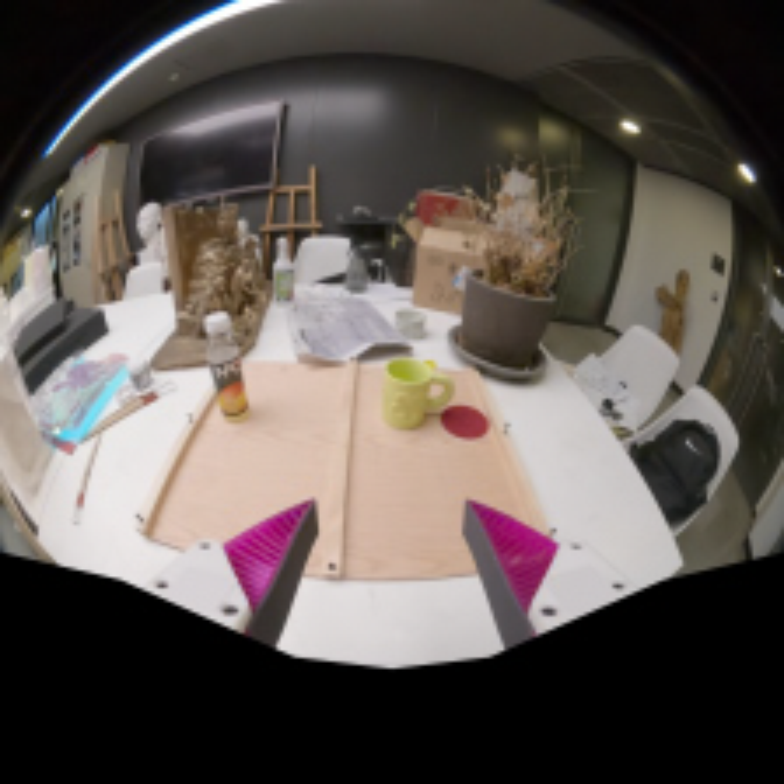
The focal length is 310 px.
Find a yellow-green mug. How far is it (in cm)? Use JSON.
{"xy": [414, 393], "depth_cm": 47.5}
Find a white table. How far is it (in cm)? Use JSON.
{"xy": [596, 474], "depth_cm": 45.6}
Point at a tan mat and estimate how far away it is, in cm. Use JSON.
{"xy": [351, 456], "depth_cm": 45.6}
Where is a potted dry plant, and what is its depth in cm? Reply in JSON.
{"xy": [512, 299], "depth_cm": 58.8}
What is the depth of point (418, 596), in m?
0.290
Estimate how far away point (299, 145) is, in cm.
180.4
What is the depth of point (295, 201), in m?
2.105
